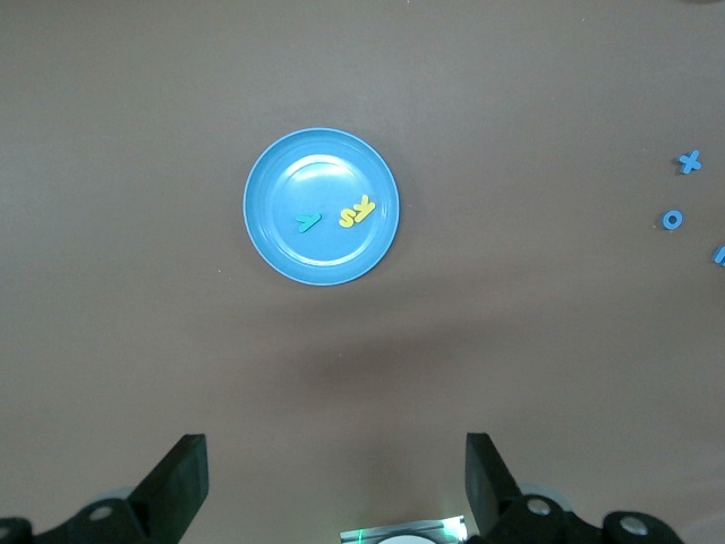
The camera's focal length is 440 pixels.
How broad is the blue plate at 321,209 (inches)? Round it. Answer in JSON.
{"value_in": 8}
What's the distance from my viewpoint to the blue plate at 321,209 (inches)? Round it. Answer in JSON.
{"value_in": 22}
